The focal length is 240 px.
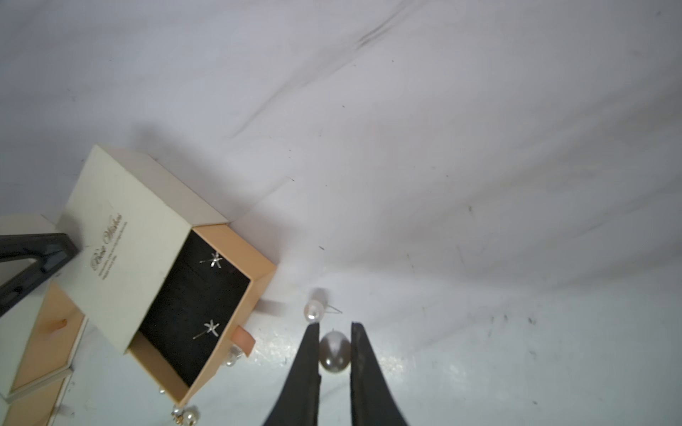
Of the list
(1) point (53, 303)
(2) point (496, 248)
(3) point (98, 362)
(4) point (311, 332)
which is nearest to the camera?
(4) point (311, 332)

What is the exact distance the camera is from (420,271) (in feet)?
0.478

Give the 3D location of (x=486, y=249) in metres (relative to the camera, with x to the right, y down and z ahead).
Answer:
(0.088, 0.023, 0.139)

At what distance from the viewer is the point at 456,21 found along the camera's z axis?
0.145 m

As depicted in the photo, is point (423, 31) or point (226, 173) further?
point (226, 173)

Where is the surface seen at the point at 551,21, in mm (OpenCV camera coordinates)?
(123, -97, 135)

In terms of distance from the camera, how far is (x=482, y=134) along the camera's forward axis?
0.461ft

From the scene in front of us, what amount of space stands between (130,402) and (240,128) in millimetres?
219

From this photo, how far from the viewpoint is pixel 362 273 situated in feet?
0.502

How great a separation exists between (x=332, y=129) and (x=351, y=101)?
2.1cm

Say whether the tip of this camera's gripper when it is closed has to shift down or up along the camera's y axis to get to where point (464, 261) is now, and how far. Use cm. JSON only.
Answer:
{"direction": "up", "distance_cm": 2.0}

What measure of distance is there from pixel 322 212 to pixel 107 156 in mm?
143

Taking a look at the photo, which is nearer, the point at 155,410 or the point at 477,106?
the point at 477,106

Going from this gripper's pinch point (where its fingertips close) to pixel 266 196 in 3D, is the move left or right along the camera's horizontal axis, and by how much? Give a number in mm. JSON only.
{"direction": "left", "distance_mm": 48}

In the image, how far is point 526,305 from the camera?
0.438ft

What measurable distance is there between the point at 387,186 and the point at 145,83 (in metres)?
0.207

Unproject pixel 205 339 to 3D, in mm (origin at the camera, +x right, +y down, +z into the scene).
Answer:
(-82, 79, 152)

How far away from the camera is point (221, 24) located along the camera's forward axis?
7.06 inches

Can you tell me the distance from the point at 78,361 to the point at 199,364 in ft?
0.461

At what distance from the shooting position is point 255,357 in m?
0.168

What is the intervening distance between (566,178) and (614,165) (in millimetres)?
23

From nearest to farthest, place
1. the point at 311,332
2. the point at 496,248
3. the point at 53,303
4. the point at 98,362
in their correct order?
1. the point at 311,332
2. the point at 496,248
3. the point at 53,303
4. the point at 98,362

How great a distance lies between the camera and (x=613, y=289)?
0.126 m

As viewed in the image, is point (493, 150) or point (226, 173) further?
point (226, 173)

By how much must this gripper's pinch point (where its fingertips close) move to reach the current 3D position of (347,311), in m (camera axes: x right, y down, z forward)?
(0.008, 0.013, 0.059)

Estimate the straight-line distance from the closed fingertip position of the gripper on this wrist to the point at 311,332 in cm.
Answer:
1.4

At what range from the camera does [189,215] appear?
0.148 m
